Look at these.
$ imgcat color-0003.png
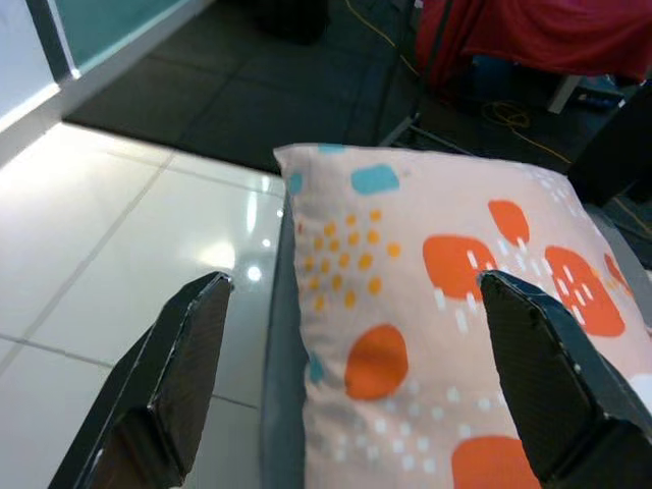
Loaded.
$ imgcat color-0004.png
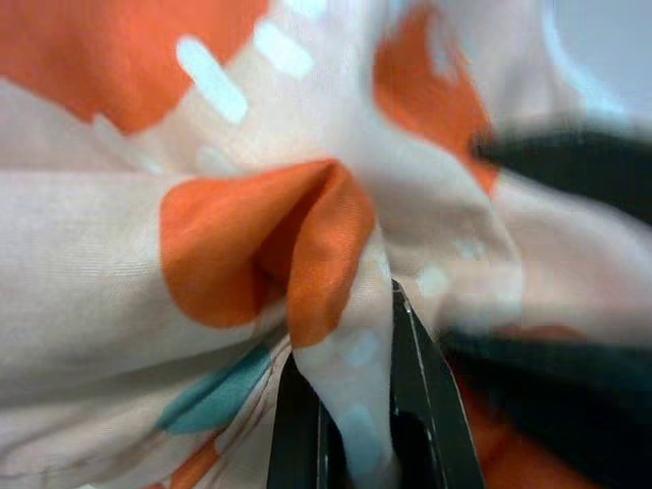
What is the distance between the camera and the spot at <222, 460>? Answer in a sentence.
I'd say 83 millimetres.
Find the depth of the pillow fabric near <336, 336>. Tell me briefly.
Close to 64 millimetres.
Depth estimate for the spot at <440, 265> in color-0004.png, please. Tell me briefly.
Somewhere near 106 millimetres.
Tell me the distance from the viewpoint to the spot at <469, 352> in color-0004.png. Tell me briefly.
78 millimetres from the camera.
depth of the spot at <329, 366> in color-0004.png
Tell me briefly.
Roughly 63 millimetres from the viewpoint.
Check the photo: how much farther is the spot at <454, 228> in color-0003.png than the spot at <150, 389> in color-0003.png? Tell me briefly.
by 319 millimetres
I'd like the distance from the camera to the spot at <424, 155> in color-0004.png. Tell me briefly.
97 millimetres from the camera.
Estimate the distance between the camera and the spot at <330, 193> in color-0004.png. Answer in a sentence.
It's roughly 70 millimetres from the lens.
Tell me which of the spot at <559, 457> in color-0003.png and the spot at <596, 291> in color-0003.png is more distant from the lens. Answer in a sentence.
It would be the spot at <596, 291> in color-0003.png.
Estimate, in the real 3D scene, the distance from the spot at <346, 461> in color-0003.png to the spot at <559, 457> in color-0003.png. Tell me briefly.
About 260 millimetres apart.
